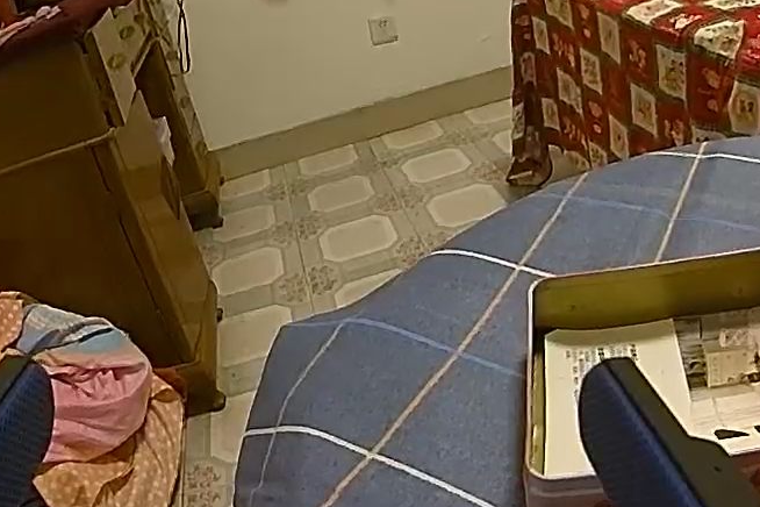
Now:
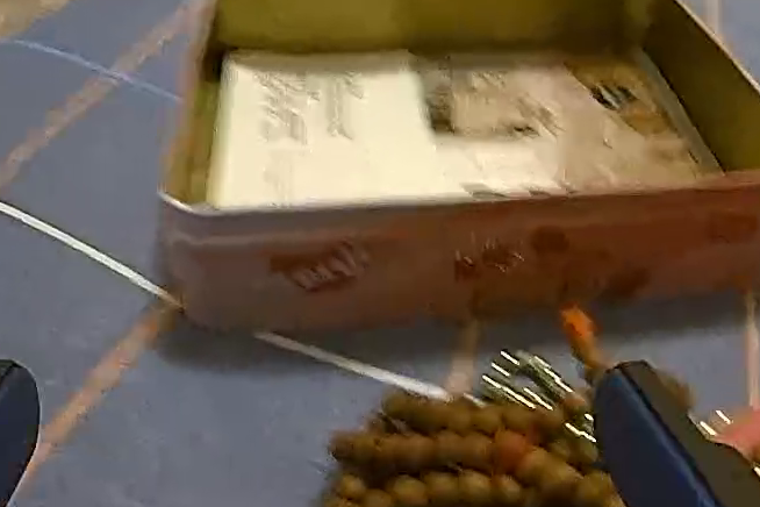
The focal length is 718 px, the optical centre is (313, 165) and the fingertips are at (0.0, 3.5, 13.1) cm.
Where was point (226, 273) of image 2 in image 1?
out of view
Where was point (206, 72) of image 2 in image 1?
[536, 362]
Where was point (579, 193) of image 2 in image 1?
out of view
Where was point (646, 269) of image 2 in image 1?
out of view
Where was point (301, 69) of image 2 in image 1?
[597, 342]
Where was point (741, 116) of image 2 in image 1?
out of view
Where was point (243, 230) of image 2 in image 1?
[578, 487]
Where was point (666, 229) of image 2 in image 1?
out of view
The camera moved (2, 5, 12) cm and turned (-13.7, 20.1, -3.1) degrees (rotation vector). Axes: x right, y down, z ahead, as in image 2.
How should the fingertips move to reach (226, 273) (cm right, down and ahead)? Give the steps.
Same point in image 1: out of view, so can't triangulate
Estimated depth ≈ 19.1 cm
Right of the camera = (x - centre x) · depth / focal length = (226 - 313) · 19.1 / 718 = -2.3 cm
Down from the camera = (y - centre y) · depth / focal length = (273 - 165) · 19.1 / 718 = 2.9 cm
From the fingertips = (right, down, depth) - fingertips = (-2.3, 2.9, 19.1) - (0.0, 3.5, 13.1) = (-2.3, -0.6, 6.0) cm
Is that point where the fingertips would close? no
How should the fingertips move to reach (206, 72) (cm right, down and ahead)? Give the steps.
Same point in image 1: (536, 362)
Lens distortion: too large to triangulate
Estimated depth ≈ 26.2 cm
Right of the camera = (x - centre x) · depth / focal length = (206 - 313) · 26.2 / 718 = -3.9 cm
Down from the camera = (y - centre y) · depth / focal length = (72 - 165) · 26.2 / 718 = -3.4 cm
From the fingertips = (right, down, depth) - fingertips = (-3.9, -3.4, 26.2) - (0.0, 3.5, 13.1) = (-3.9, -6.9, 13.1) cm
Is that point where the fingertips would close? no
